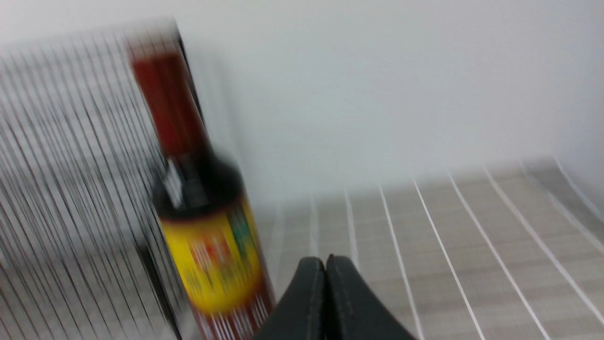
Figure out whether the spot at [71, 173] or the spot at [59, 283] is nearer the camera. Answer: The spot at [59, 283].
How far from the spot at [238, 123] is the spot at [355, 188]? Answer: 18.3 cm.
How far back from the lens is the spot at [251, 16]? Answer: 51.7 cm.
